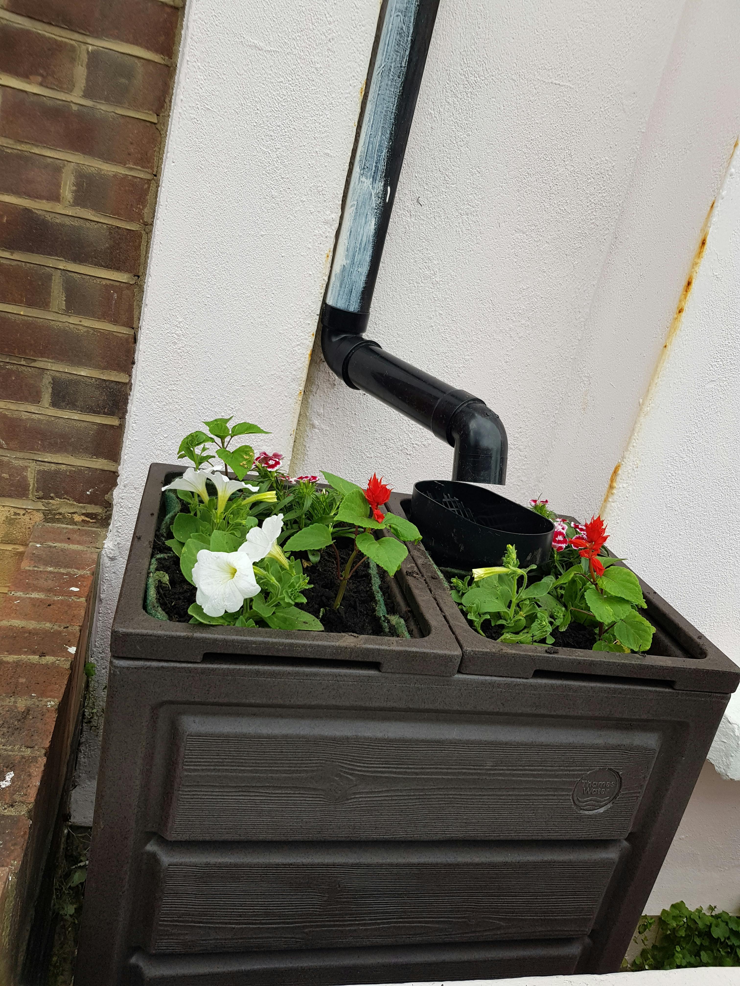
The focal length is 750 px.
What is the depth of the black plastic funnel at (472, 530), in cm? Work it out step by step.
Endpoints: (408, 517), (553, 535)
Physical span ≈ 24.8 cm
Span in pixels = √((553 - 408)² + (535 - 517)²) = 146 px
Depth = focal length · physical span / span in pixels = 750 · 24.8 / 146 = 127.4 cm
